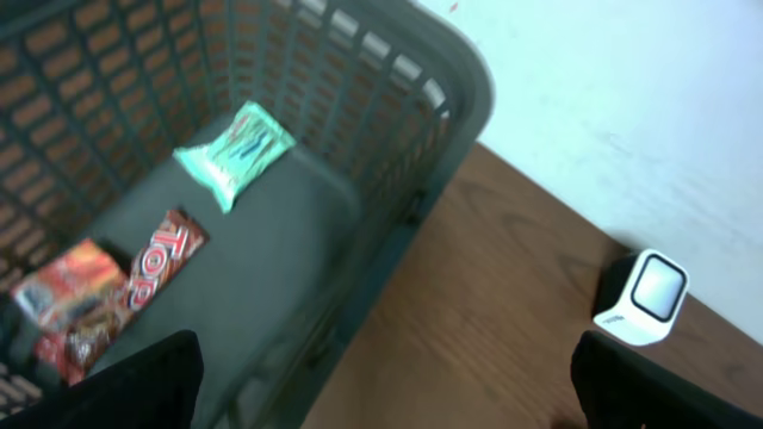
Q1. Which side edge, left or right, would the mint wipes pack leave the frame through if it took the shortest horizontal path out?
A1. Left.

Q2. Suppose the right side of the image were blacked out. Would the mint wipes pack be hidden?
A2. No.

